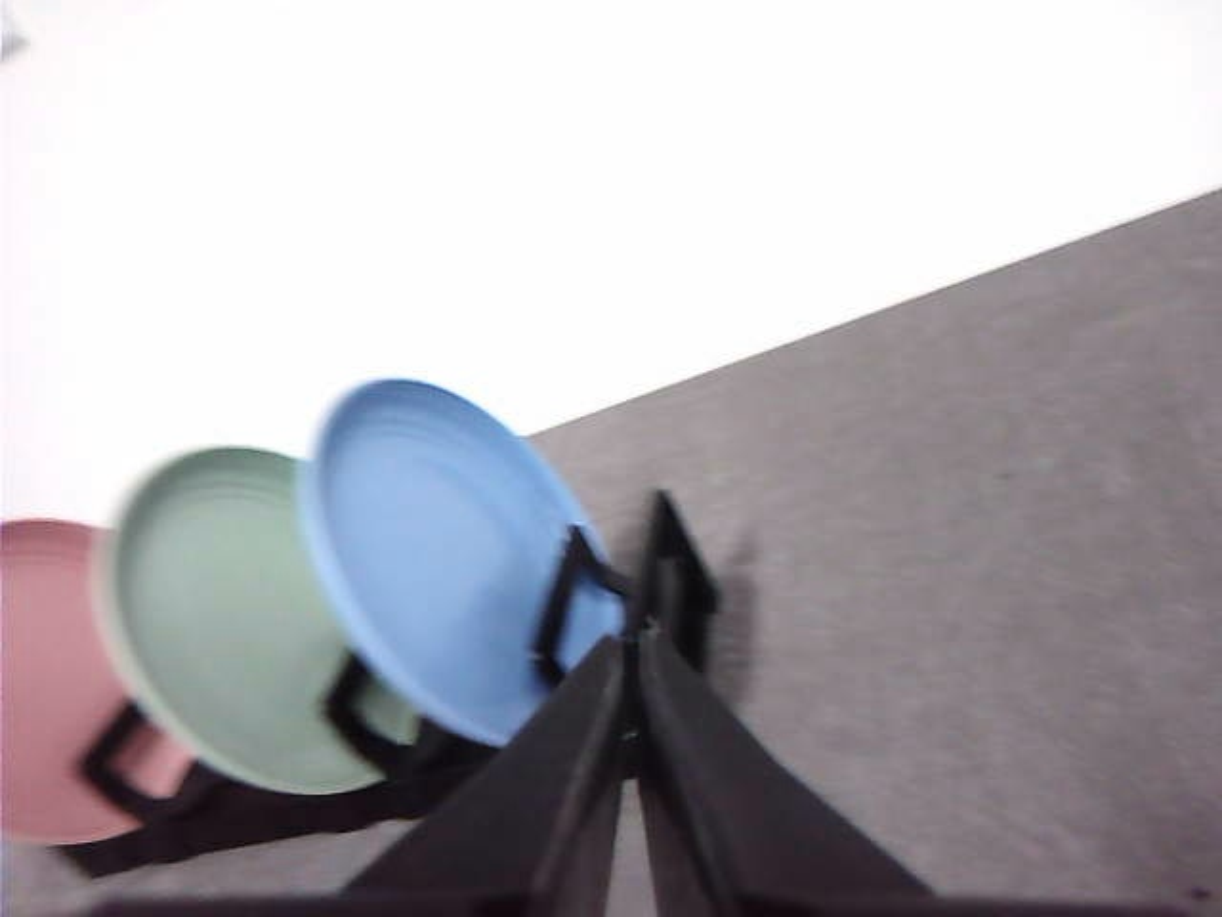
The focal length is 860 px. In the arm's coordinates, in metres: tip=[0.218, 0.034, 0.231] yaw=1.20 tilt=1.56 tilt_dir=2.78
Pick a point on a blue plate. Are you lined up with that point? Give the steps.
Blue plate: at (449, 554)
Spot straight below the gripper: below the picture
Error right in the picture ≈ -0.140 m
Error up in the picture ≈ 0.281 m
Picture right, in the arm's axes = (cos(yaw), sin(yaw)) = (cos(1.20), sin(1.20)) = (0.362, 0.932)
Picture up, in the arm's axes = (-sin(yaw), cos(yaw)) = (-0.932, 0.362)
Move = error right * picture right + error up * picture up = -0.140 * (0.362, 0.932) + 0.281 * (-0.932, 0.362) = (-0.313, -0.029) m
Target = tip + move = (0.218, 0.034) + (-0.313, -0.029) = (-0.095, 0.005) m
Length of the move = sqrt((-0.313)^2 + (-0.029)^2) = 0.314 m
Lined up (within 0.02 m)? 0.314 >= 0.02, so no
